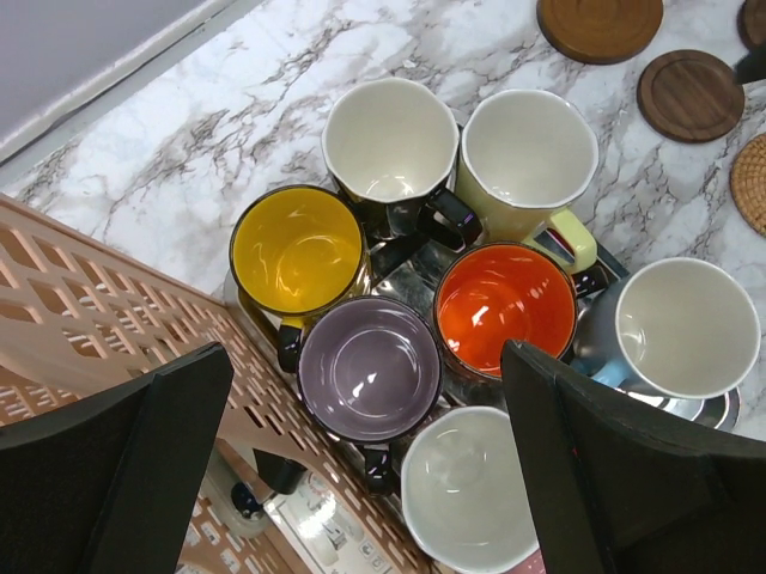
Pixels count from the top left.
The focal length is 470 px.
Question: What's the horizontal offset of the dark wooden coaster near (689, 96) from the tool tip in this view?
A. 273 mm to the right B. 273 mm to the left
Answer: A

Question: The woven coaster near (743, 170), left or right of the fingertips, and how much?
A. 308 mm to the right B. 308 mm to the left
Answer: A

Question: How far past the fingertips, in the pointing direction, is the woven coaster near (743, 170)?
A. 24 mm B. 113 mm C. 52 mm D. 244 mm
Answer: D

